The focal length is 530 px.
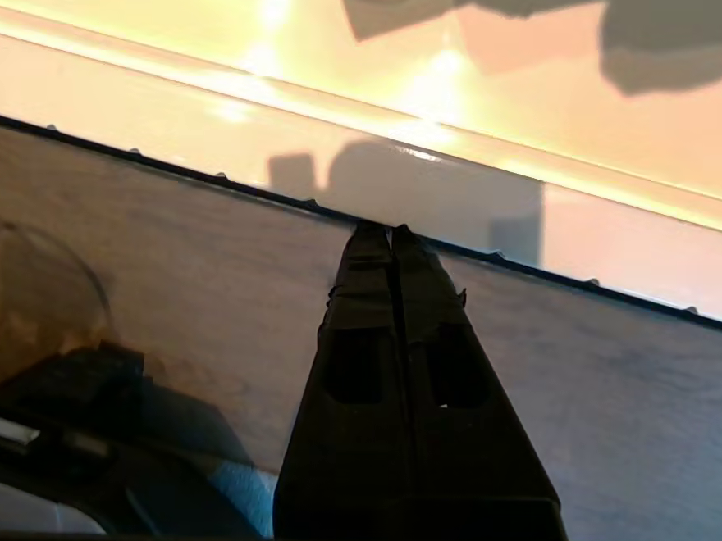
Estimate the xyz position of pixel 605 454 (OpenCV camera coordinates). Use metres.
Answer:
(0.252, 0.191, 0.555)

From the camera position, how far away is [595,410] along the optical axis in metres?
0.549

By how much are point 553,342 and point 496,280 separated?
0.084 meters

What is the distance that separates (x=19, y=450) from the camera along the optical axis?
36.8 cm

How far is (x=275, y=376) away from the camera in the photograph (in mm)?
576

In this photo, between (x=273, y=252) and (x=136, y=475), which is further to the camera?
(x=273, y=252)

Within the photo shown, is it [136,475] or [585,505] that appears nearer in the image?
[136,475]

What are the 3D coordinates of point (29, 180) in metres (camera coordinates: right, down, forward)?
(-0.366, -0.099, 0.562)

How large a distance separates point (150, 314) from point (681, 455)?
579 millimetres

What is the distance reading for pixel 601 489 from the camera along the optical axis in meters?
0.561

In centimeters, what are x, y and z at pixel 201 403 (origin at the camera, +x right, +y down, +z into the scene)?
(-18.1, 15.0, 58.9)

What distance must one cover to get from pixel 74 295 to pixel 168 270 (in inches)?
4.66

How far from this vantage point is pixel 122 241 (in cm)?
56.5

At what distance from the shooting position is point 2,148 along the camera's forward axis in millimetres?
558

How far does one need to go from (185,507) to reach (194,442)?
0.185 metres

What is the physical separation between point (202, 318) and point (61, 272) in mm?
171

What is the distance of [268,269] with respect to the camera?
557 millimetres

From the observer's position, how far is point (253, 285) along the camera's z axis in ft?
1.841

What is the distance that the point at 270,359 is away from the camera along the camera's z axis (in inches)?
22.57

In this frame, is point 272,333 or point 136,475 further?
point 272,333

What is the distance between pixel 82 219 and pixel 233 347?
217 mm
